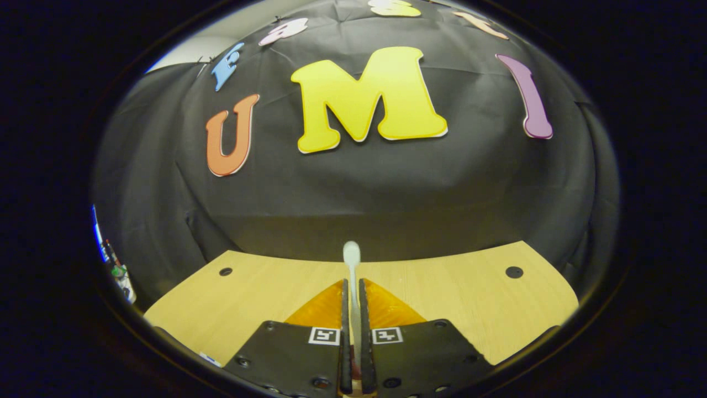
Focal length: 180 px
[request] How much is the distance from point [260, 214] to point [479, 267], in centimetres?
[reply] Approximately 64.0 centimetres
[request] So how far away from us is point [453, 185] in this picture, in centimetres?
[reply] Approximately 34.8 centimetres
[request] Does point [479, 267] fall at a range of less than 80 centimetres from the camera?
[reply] Yep
